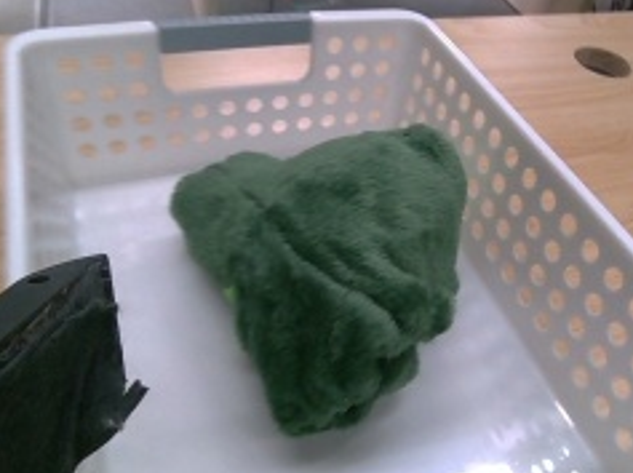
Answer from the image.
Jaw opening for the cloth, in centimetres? 10.7
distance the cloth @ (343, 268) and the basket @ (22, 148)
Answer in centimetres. 12.4
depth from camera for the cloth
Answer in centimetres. 19.7
